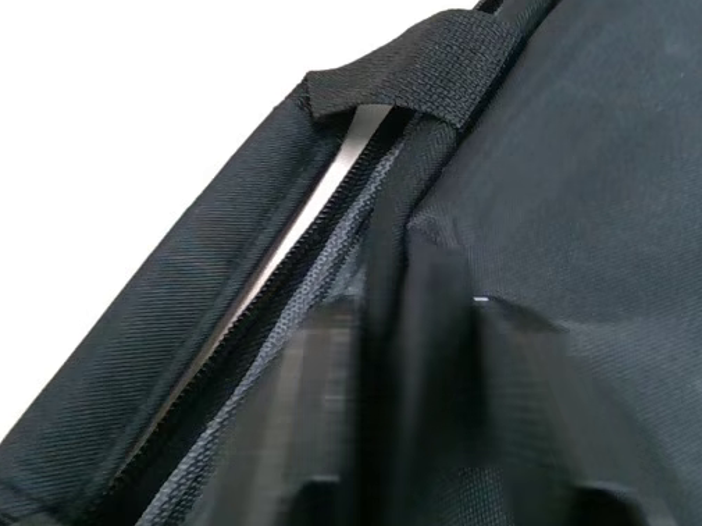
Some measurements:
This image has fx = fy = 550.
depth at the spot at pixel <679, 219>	12.0 centimetres
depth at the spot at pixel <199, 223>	9.8 centimetres
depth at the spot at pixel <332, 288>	9.8 centimetres
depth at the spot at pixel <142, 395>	8.7 centimetres
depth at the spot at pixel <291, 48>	14.2 centimetres
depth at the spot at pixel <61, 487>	7.9 centimetres
